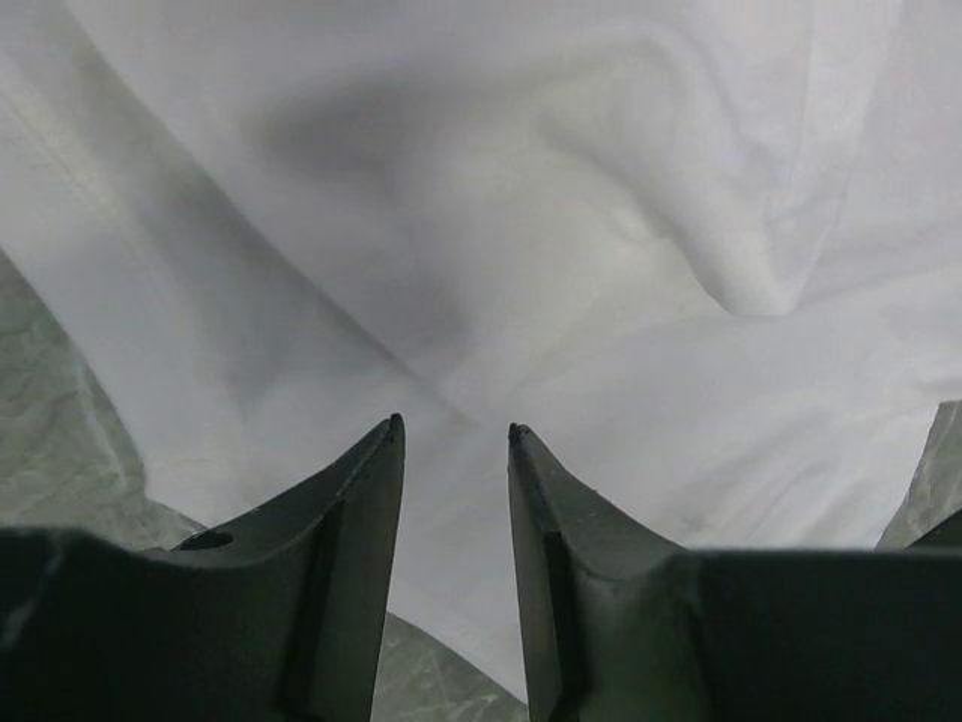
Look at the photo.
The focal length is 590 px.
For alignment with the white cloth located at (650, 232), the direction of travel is right.
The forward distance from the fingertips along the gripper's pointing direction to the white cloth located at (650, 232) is 8 cm.
